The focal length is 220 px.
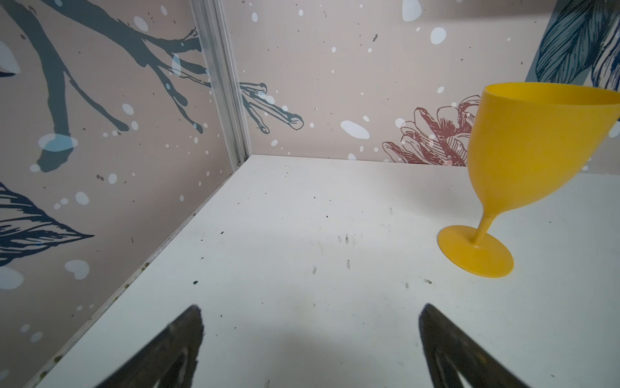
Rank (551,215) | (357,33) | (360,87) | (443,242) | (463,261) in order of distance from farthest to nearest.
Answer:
(360,87)
(357,33)
(551,215)
(443,242)
(463,261)

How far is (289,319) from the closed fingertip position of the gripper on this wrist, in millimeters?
131

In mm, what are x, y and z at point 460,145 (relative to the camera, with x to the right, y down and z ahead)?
(305, -81, 437)

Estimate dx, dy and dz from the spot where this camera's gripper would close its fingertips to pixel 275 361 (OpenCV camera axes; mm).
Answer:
(-27, 83, 86)

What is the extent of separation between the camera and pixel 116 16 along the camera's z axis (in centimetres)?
27.1

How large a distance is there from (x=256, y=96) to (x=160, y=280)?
1.215 ft

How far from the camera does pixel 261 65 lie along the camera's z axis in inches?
17.46

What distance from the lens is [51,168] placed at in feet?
0.735

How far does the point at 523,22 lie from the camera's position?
336 millimetres

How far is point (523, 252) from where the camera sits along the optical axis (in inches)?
9.95

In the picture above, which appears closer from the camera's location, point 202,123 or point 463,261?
point 463,261

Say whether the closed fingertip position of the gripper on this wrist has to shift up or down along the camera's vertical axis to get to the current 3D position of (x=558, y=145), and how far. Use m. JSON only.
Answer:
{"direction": "up", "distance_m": 0.080}

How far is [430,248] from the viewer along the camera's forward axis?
264mm

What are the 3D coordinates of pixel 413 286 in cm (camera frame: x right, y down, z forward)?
(11.0, 9.5, 22.7)

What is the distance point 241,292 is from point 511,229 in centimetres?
34.3

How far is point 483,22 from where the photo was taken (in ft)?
1.136

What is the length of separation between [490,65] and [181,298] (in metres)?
0.556

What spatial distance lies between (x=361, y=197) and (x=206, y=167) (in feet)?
1.042

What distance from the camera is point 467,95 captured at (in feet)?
1.302

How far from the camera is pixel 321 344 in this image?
0.189m

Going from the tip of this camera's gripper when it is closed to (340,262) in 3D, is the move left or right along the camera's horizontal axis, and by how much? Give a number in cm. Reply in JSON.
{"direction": "right", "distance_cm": 3.8}

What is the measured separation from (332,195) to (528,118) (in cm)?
24.6

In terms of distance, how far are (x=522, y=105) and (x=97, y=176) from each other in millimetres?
425

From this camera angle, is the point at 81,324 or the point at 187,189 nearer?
the point at 81,324

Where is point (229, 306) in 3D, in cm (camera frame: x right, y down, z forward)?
(-8.0, 11.0, 22.0)

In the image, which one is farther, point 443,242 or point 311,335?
point 443,242

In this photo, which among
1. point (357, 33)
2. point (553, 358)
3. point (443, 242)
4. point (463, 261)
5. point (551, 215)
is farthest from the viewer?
point (357, 33)
